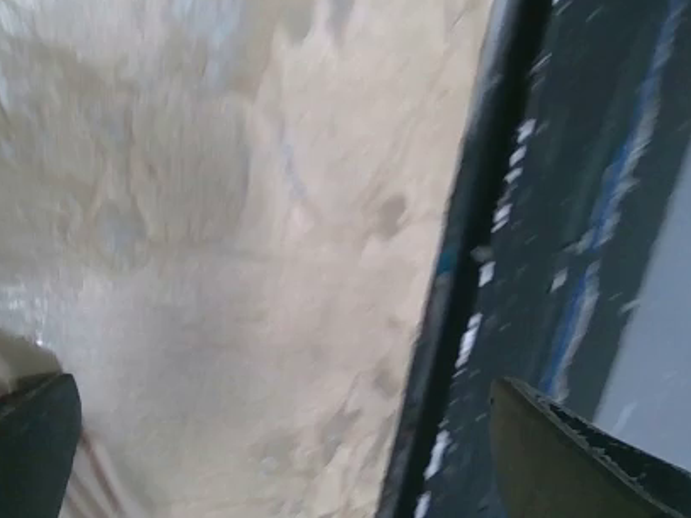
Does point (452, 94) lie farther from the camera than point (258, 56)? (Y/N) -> Y
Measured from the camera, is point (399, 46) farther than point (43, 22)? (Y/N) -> Y
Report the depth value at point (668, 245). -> about 318 mm
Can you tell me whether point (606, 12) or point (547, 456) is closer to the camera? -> point (547, 456)
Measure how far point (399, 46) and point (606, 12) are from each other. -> about 86 mm
